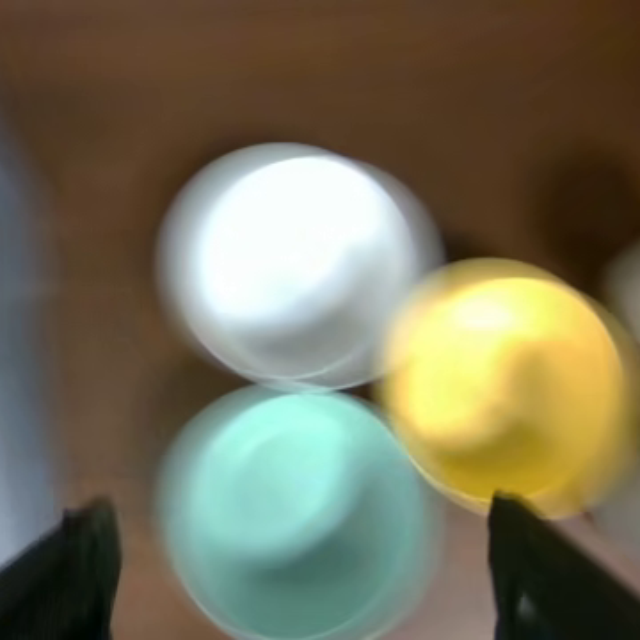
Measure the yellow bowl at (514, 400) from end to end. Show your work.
True size ≈ 15.4 cm
Edge pixels: (402, 314), (621, 470)
Size in pixels = √((621 − 402)² + (470 − 314)²) = 269 px
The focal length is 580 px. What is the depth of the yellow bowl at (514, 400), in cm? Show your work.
Distance from the camera = focal length × true size ÷ size in pixels = 580 × 15.4 ÷ 269 = 33.2 cm
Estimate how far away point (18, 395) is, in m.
0.32
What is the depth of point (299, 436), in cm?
31.5
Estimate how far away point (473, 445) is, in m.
0.32
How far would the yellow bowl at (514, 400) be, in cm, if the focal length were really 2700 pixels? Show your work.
Distance from the camera = focal length × true size ÷ size in pixels = 2700 × 15.4 ÷ 269 = 154.6 cm
